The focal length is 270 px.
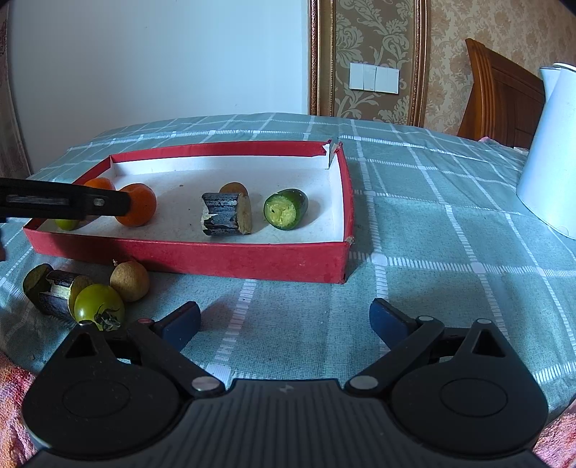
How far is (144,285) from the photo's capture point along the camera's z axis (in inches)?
6.11

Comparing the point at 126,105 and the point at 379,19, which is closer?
the point at 379,19

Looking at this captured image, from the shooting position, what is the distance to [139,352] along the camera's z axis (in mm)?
73

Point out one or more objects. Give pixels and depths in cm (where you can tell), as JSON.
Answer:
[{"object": "box", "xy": [223, 259], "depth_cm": 16.4}, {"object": "longan", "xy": [130, 281], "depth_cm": 14.9}, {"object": "green tomato", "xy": [66, 223]}, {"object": "white kettle", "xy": [550, 162]}, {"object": "cucumber stub", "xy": [36, 281]}]

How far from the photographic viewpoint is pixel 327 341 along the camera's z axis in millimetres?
140

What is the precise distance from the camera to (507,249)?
0.644ft

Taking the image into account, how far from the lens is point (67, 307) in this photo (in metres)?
0.123

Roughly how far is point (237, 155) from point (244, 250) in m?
0.190

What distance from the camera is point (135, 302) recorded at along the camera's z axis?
0.520 feet

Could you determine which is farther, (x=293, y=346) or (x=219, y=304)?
(x=219, y=304)

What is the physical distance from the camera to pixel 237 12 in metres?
0.613

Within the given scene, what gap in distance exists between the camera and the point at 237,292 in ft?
0.554

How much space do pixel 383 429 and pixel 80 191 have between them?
172 mm

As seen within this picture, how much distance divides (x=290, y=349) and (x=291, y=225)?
0.334 feet

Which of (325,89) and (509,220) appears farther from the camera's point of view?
(325,89)

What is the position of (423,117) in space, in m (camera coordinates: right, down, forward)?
(0.507, -0.452, 0.824)

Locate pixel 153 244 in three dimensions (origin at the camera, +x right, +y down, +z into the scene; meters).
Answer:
(-0.086, 0.003, 0.160)

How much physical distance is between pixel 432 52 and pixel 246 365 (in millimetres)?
1079
